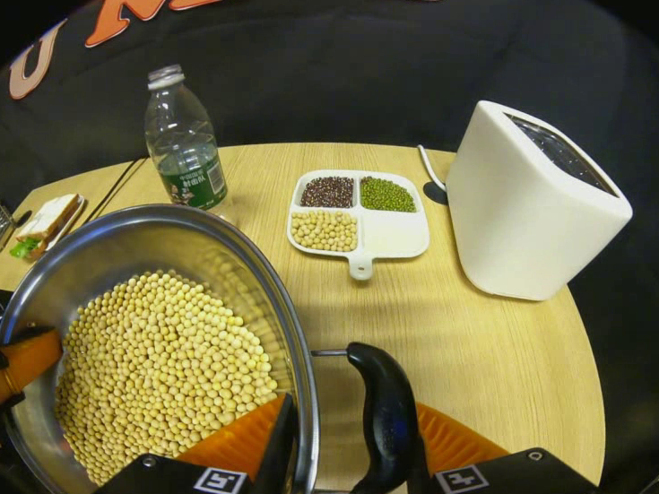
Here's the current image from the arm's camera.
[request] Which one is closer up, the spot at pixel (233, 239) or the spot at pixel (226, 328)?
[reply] spot at pixel (233, 239)
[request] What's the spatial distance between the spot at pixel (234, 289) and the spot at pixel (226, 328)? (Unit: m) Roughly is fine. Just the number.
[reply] 0.04
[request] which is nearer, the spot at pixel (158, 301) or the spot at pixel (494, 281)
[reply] spot at pixel (158, 301)
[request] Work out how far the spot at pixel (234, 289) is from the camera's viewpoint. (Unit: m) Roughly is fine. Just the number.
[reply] 0.18
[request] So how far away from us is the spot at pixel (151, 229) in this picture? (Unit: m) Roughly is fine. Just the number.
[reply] 0.18
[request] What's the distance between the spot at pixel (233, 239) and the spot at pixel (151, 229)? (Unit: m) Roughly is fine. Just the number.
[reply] 0.09
